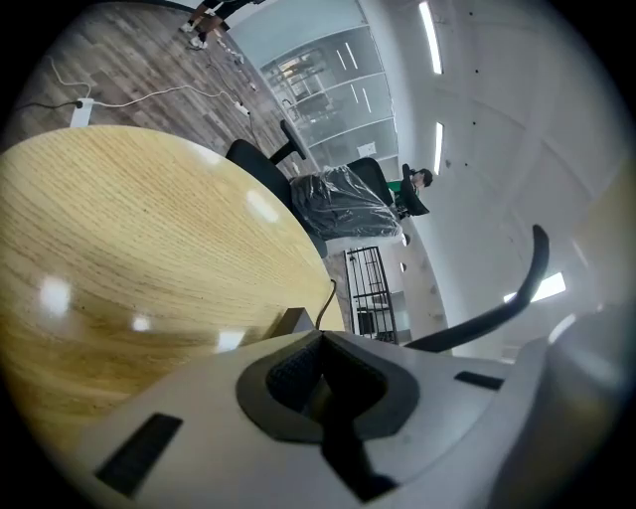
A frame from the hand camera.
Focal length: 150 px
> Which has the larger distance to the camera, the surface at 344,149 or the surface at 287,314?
Depth comparison of the surface at 344,149 and the surface at 287,314: the farther is the surface at 344,149.
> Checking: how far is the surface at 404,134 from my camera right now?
The depth of the surface at 404,134 is 2.98 m.
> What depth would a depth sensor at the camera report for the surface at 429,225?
The camera is separated from the surface at 429,225 by 3.42 m.
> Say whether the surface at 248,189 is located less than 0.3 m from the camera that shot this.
yes
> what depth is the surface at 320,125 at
Judging by eye, the surface at 320,125 is 2.95 m from the camera.
